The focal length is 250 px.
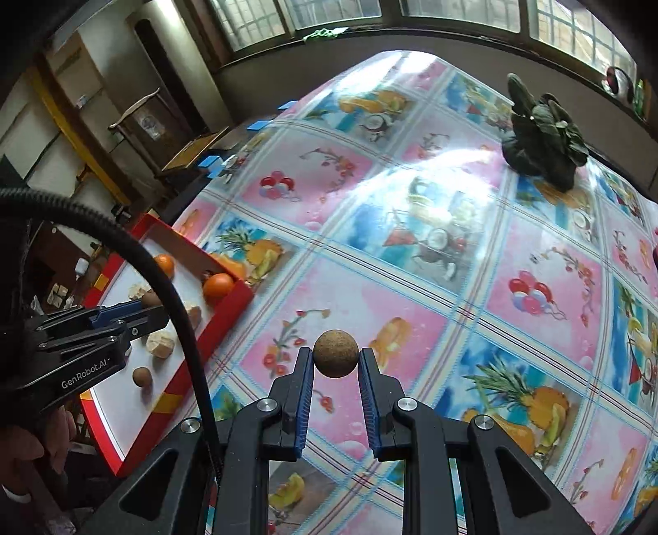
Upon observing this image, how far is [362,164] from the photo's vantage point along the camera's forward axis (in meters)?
0.279

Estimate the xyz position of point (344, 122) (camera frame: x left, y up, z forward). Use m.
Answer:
(-0.018, 0.228, 0.286)

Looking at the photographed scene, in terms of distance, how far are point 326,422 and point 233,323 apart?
0.122 metres

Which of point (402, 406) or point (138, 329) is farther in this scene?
point (138, 329)

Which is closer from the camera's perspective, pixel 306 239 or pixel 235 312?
pixel 235 312

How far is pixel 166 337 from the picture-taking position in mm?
214

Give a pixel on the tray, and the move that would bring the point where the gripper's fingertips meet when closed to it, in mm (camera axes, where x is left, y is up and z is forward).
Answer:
(230, 307), offset (89, 24, 80)

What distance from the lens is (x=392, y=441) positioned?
63 millimetres

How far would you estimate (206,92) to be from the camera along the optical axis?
1203 millimetres

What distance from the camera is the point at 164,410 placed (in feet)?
0.574

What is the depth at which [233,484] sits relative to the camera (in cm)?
4.3

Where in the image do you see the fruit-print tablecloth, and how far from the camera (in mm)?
(411, 255), 212 mm

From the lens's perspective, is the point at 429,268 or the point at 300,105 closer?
the point at 429,268

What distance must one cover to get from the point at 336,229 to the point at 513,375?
8.15 inches

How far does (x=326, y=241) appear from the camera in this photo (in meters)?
0.242

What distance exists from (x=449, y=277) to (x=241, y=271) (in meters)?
0.199

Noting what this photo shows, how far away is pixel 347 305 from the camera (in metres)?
0.206

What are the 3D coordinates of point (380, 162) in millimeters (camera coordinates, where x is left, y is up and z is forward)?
(-61, 159, 278)

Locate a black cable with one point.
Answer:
(165, 288)

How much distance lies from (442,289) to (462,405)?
0.301 ft
